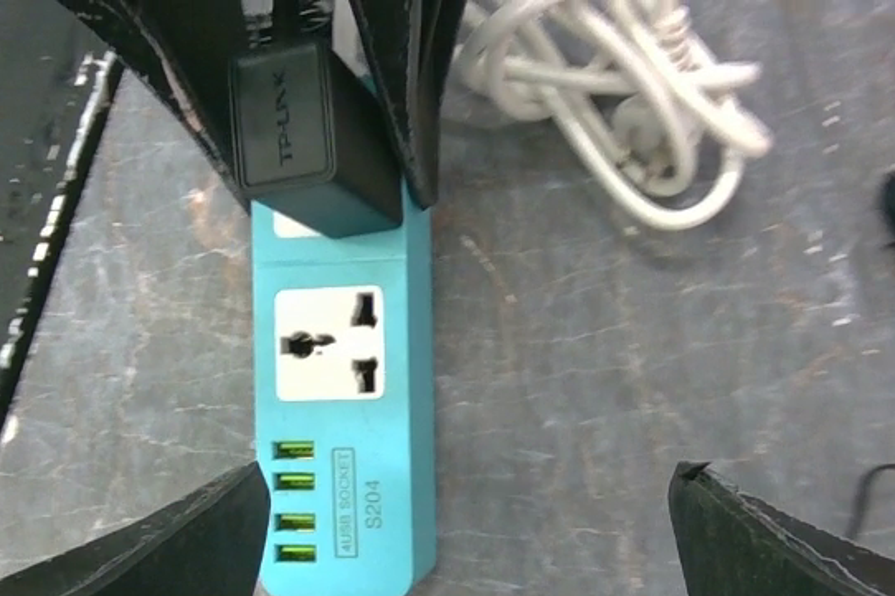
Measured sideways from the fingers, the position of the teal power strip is 36 millimetres left.
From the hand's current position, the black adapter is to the left.
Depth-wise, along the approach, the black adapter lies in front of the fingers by 63 millimetres.
